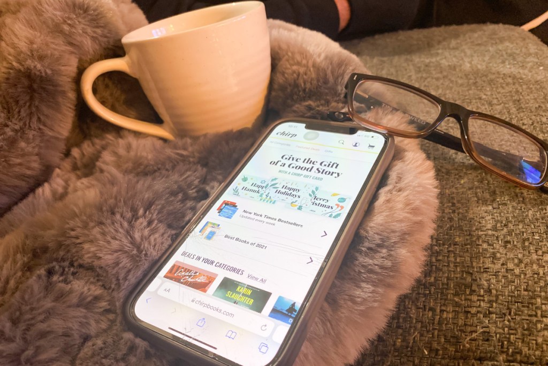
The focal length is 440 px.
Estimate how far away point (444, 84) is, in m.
0.321
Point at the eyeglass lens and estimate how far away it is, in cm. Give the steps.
Pixel: (392, 101)
Edge pixels: (353, 94), (436, 116)
Size in the image = √((436 − 353)² + (116 − 94)²) = 86 px
Real size ≈ 5.1 cm
Distance from the camera = focal length × real size ÷ size in the image = 440 × 5.1 ÷ 86 = 26.1 cm
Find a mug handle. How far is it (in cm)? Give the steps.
Pixel: (107, 112)
Edge pixels: (88, 68), (167, 139)
Size in the image = √((167 − 88)² + (139 − 68)²) = 106 px
Real size ≈ 5.7 cm
Distance from the camera = focal length × real size ÷ size in the image = 440 × 5.7 ÷ 106 = 23.7 cm
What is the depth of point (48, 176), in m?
0.239
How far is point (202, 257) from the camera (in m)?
0.206
